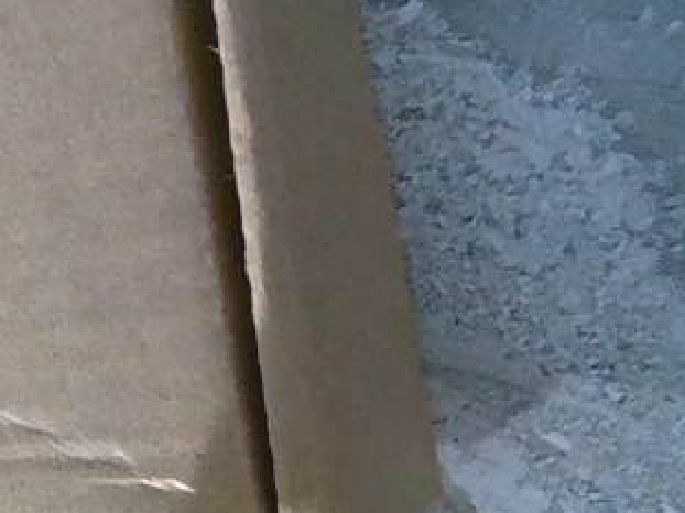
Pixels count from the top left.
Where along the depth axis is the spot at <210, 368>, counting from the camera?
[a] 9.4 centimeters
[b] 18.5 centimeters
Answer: [a] 9.4 centimeters
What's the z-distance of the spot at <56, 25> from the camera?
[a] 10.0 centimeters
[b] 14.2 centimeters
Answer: [a] 10.0 centimeters
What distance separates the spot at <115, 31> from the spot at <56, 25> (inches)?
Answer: 0.4 inches
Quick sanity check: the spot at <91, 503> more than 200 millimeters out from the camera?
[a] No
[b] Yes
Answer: [a] No
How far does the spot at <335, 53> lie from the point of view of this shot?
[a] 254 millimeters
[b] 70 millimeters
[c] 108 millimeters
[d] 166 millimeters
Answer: [c] 108 millimeters
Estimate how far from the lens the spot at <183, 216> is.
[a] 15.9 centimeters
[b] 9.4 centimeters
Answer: [b] 9.4 centimeters
